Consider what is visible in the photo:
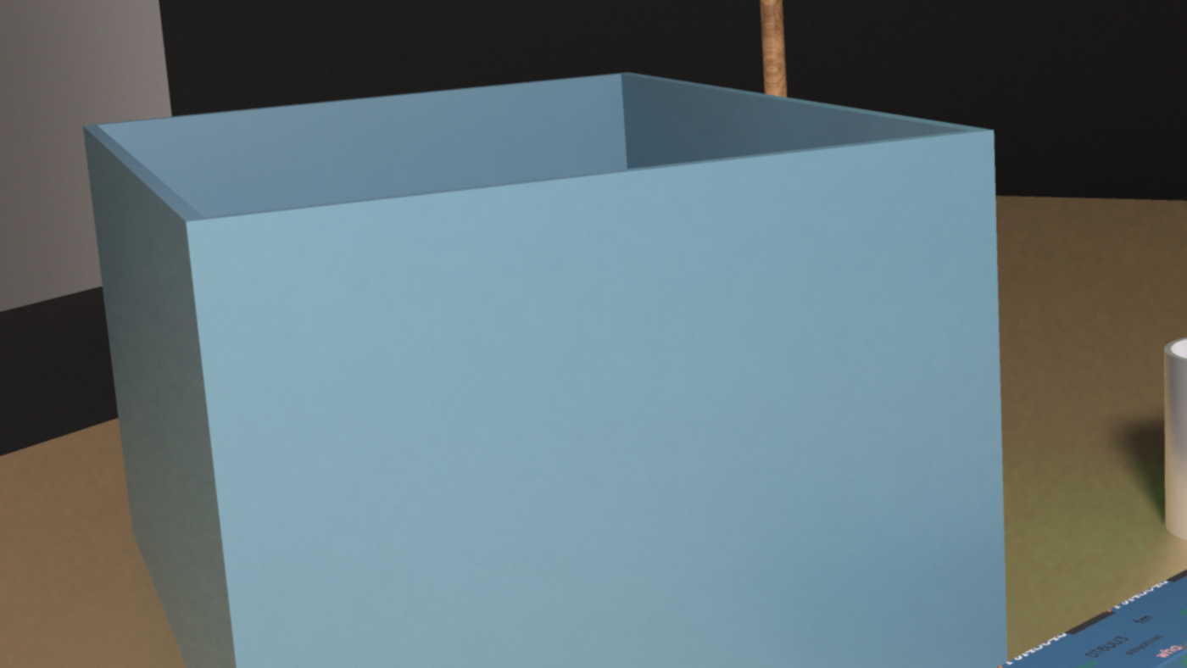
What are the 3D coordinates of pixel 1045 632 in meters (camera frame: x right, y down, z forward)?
(0.191, 0.126, 0.832)

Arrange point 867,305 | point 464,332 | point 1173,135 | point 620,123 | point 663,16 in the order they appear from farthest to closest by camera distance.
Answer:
point 663,16
point 1173,135
point 620,123
point 867,305
point 464,332

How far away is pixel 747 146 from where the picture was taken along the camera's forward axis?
0.944 metres

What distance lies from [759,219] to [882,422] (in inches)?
3.73

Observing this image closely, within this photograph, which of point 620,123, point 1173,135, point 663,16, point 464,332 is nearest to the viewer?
point 464,332

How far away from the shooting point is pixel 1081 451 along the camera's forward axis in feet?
3.578

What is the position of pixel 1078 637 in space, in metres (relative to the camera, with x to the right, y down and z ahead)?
(0.178, 0.111, 0.724)

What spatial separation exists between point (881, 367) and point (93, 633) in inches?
15.76

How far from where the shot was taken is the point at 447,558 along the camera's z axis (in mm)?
696

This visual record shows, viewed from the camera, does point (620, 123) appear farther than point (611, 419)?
Yes

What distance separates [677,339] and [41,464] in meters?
0.633

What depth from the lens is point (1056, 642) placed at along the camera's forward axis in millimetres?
720

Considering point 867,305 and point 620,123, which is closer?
point 867,305

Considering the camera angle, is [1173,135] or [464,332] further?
[1173,135]

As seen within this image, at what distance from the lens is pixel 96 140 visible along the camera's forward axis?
37.29 inches

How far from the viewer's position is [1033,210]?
189.2 cm

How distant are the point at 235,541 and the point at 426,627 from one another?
77 millimetres

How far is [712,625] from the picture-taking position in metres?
0.736

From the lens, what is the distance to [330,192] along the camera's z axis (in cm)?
105.9

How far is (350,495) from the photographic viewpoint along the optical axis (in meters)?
0.681

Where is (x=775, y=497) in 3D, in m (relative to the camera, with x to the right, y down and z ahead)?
(0.068, 0.061, 0.735)

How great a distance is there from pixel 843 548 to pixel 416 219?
211 mm

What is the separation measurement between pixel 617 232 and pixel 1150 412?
569mm
